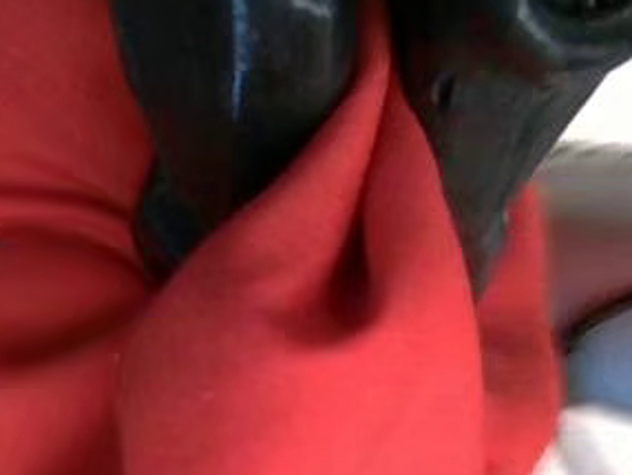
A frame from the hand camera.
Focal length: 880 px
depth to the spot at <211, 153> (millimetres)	62
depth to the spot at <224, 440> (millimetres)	63
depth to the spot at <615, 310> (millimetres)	282
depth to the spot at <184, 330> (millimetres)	63
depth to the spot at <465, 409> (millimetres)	69
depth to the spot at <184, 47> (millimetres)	57
